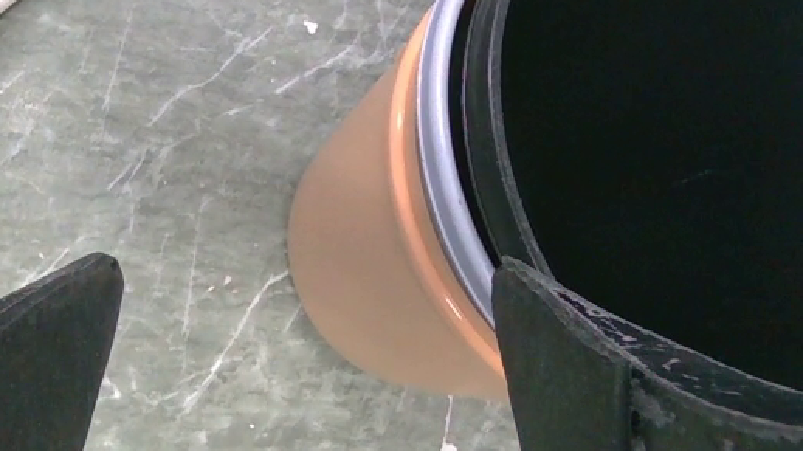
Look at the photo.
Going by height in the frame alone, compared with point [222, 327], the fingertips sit higher.
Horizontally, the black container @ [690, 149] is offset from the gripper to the right.
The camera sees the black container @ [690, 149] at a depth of 16in.
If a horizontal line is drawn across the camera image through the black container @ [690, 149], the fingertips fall below it.
